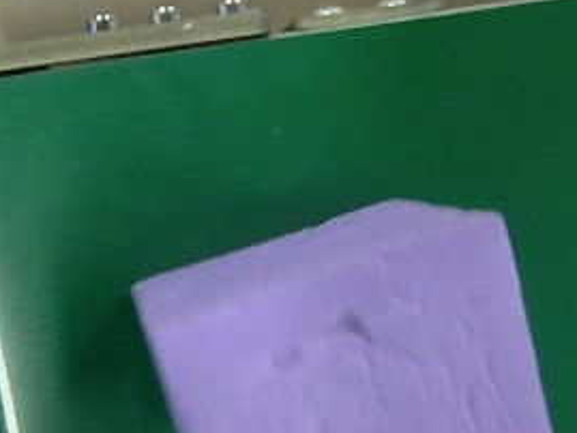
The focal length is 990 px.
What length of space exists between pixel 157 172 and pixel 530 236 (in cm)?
8.2

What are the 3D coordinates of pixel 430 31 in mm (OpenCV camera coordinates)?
(30, -40, 214)

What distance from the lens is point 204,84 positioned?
0.679 feet

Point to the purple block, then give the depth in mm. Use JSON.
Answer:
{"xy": [363, 416], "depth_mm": 163}

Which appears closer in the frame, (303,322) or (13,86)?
(303,322)

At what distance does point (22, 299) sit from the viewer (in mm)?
205

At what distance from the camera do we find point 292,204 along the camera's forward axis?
0.21 meters

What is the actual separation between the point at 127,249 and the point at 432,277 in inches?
2.81

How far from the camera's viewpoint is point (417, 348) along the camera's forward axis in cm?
16.4

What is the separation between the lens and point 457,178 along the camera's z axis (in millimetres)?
215

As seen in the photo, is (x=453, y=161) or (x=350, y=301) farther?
(x=453, y=161)

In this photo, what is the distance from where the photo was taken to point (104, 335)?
0.680ft

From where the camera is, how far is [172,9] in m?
0.27

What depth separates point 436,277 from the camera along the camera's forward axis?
0.540ft

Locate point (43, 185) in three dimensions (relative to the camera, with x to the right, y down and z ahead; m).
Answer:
(-0.051, -0.006, 0.204)

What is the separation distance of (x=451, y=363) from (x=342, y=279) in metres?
0.02

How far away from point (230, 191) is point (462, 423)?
0.07m
